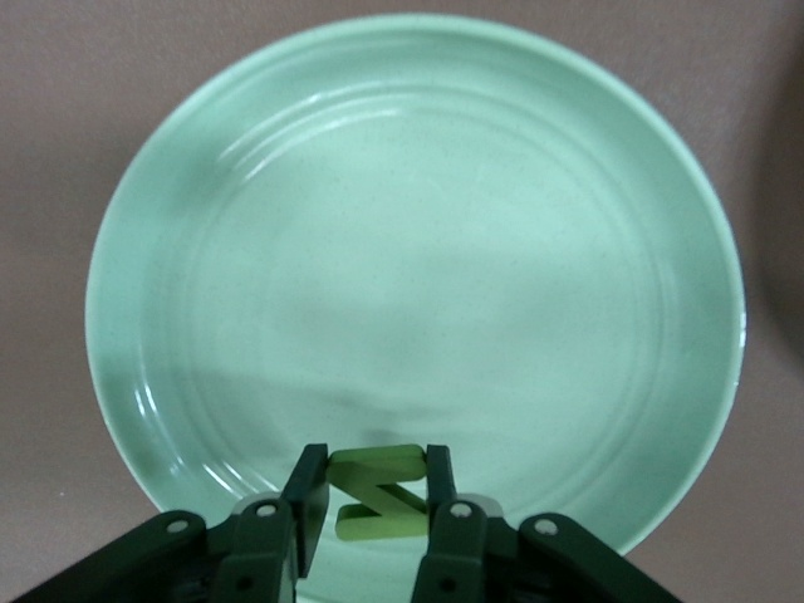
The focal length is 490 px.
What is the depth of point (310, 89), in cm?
13.4
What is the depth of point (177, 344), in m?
0.164
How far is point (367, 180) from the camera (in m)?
0.152
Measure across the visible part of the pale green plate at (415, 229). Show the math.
Real size ≈ 18.5 cm
Edge pixels: (94, 252), (742, 298)
Size in the image = √((742 - 94)² + (298 - 252)²) = 650 px
